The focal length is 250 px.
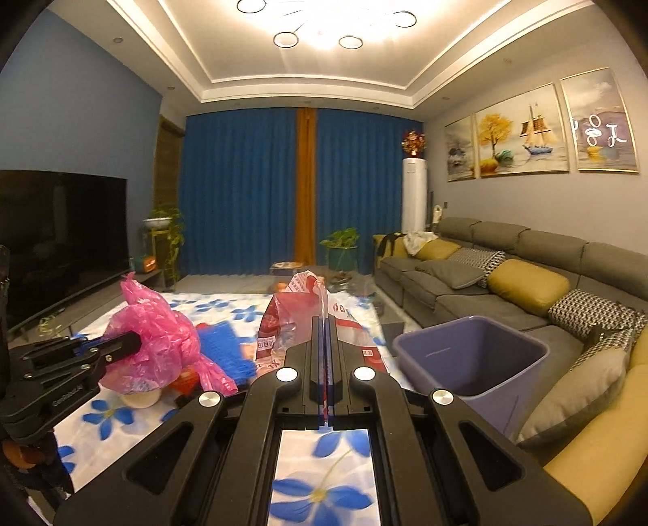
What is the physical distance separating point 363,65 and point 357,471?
3282mm

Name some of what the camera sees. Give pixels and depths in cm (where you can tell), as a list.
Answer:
- red-and-clear snack wrapper (300, 324)
- purple bin (478, 356): 44.4 cm

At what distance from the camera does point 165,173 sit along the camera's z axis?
2666mm

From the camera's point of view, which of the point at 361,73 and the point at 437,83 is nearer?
the point at 437,83

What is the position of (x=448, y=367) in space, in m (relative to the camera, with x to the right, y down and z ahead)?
(0.276, 0.228, 0.467)

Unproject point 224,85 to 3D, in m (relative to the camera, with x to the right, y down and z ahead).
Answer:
(-1.295, -2.366, 2.504)

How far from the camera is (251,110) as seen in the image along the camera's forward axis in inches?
119.56

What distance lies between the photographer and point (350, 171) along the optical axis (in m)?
3.363

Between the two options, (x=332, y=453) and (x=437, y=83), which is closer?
(x=332, y=453)

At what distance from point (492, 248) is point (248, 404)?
2430 millimetres

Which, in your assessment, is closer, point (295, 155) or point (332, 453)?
point (332, 453)

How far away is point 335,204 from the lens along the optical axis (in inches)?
135.18

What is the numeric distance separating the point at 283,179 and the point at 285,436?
3.367 meters

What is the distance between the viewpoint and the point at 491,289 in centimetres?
156.3

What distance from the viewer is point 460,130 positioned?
243.1 cm

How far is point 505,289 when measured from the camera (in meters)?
1.400

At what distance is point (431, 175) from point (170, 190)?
3738 millimetres

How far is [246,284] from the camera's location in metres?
3.010
